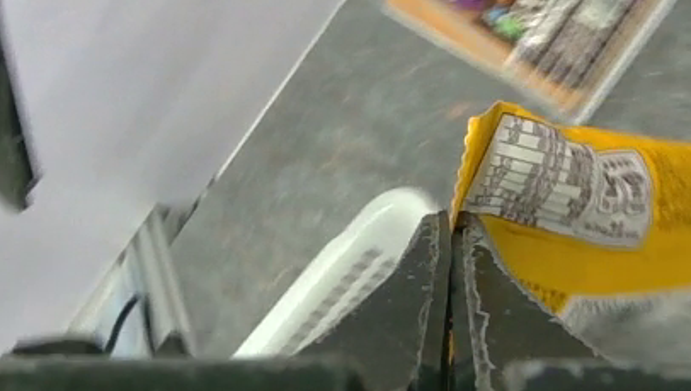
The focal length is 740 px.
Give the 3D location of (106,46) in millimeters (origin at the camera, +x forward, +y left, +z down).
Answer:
(809, 247, -158)

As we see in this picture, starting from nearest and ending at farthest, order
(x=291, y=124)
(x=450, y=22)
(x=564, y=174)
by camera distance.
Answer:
(x=564, y=174) → (x=450, y=22) → (x=291, y=124)

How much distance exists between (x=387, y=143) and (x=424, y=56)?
84 millimetres

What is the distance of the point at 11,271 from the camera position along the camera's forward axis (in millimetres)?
911

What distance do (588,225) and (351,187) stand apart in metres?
0.497

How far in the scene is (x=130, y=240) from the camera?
944 millimetres

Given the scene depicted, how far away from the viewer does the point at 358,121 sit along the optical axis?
67.6 cm

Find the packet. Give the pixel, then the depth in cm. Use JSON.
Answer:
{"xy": [644, 213], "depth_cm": 15.7}

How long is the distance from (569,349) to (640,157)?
0.095m

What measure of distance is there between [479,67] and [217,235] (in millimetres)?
353

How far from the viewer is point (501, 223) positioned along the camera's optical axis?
0.143m

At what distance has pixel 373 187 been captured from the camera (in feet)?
2.034

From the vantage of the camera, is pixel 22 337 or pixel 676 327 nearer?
pixel 676 327

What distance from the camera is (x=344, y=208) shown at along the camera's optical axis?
2.098ft

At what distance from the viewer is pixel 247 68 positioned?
0.876 meters

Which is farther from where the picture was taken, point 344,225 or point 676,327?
point 344,225

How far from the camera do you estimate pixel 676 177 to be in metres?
0.165

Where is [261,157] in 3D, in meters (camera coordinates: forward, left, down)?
(0.789, 0.084, -0.041)
